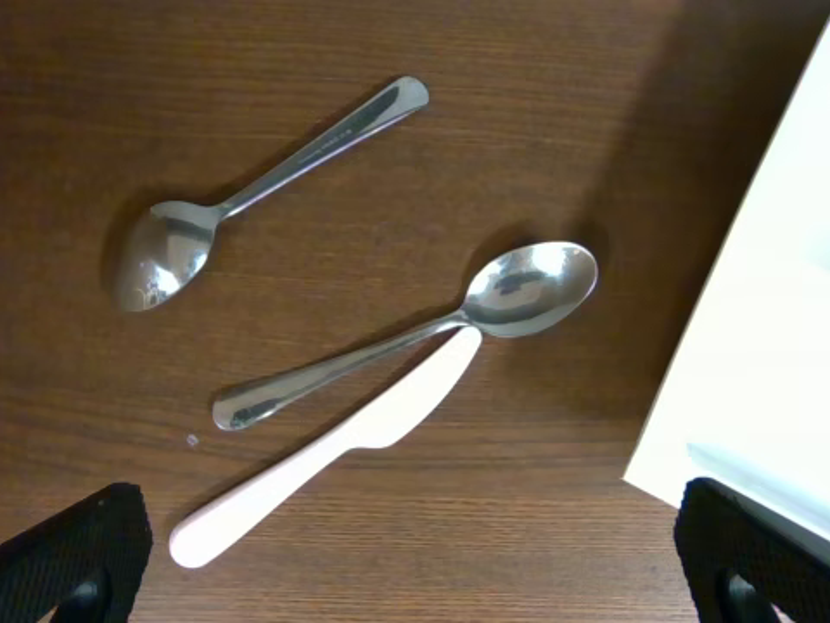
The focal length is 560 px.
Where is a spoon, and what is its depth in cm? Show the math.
Pixel: (536, 282)
Opposite edges: (214, 408), (596, 264)
Span in the image = sqrt((596 - 214)^2 + (408 - 264)^2) = 408 px
True span: about 20.0 cm
Depth = focal length * true span / span in the image = 560 * 20.0 / 408 = 27.5 cm
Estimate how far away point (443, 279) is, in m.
0.281
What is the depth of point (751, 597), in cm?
8.2
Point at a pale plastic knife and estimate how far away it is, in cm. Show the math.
Pixel: (213, 528)
Opposite edges: (175, 558), (475, 353)
Span in the image = sqrt((475 - 175)^2 + (558 - 353)^2) = 363 px
True span: about 17.2 cm
Depth = focal length * true span / span in the image = 560 * 17.2 / 363 = 26.5 cm
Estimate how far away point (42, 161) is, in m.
0.281
